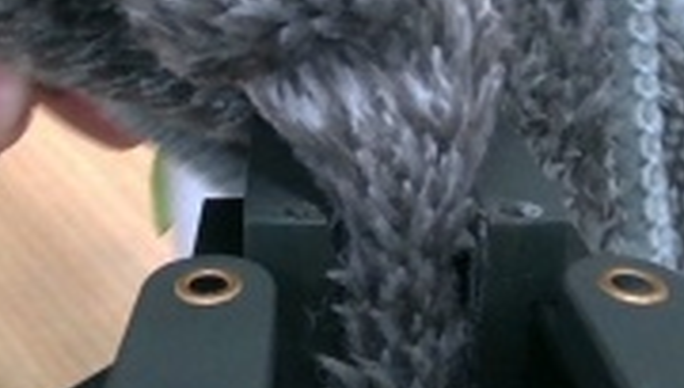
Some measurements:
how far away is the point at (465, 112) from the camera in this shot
8.1 centimetres

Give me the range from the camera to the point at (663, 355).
6.6 centimetres

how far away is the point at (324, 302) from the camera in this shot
8.0 centimetres

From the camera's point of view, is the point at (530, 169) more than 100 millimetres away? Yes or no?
no

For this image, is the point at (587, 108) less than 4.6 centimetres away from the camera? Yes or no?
no

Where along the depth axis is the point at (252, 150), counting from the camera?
8.6 centimetres

